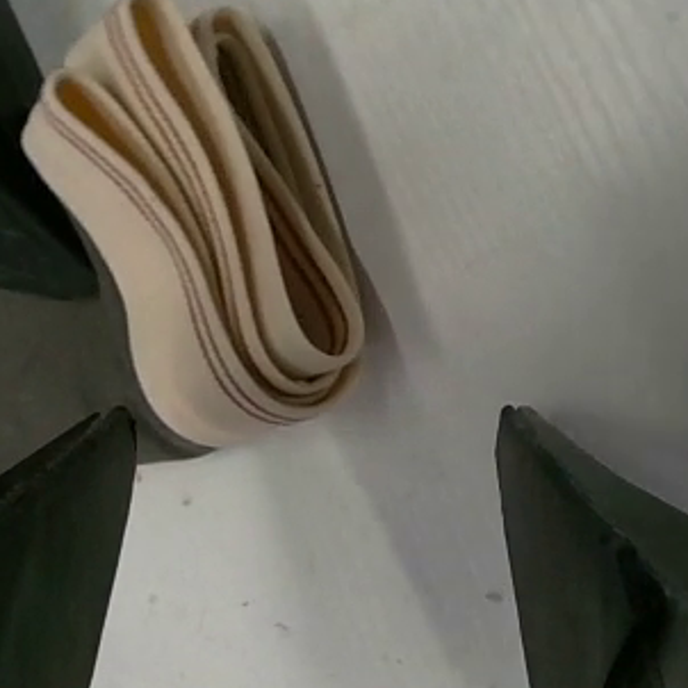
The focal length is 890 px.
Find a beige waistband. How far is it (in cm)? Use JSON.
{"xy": [169, 140], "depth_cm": 15.0}
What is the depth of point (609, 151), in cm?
14.3
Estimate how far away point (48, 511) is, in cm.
10.4
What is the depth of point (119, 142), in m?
0.153
